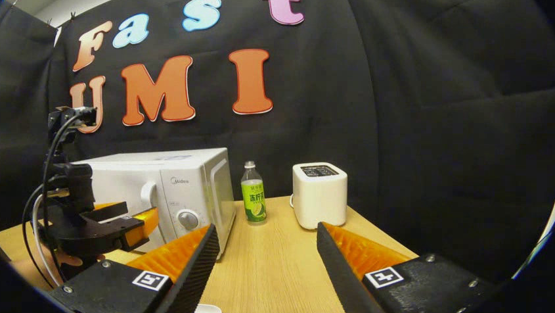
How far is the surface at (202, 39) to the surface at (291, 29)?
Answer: 38.1 cm
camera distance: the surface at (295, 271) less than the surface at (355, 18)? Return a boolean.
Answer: true
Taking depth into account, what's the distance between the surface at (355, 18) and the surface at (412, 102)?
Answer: 53.9 cm
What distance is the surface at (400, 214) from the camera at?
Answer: 72.6 cm
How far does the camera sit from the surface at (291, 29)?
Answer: 72.2 cm
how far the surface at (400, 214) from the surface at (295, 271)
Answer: 60.9 cm
